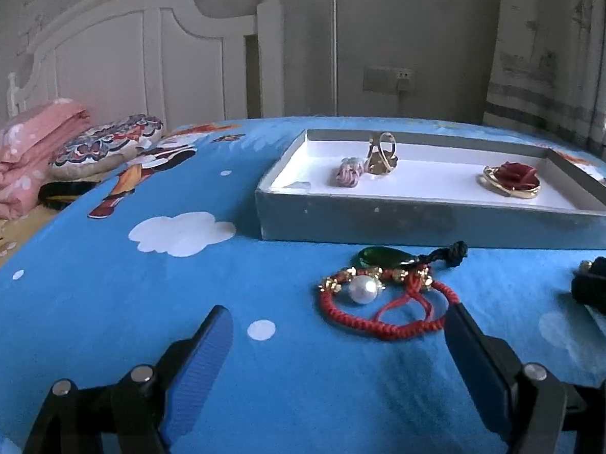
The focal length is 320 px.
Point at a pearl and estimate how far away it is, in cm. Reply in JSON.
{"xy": [364, 288], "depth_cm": 14.5}
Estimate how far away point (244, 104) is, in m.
0.962
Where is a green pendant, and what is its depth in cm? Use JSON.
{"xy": [372, 256], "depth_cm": 17.5}
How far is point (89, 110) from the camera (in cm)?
92.3
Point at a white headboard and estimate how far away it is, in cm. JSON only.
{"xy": [137, 47], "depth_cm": 83.1}
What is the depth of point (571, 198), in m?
0.257
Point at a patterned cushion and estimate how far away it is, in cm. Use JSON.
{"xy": [103, 148], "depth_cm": 59.9}
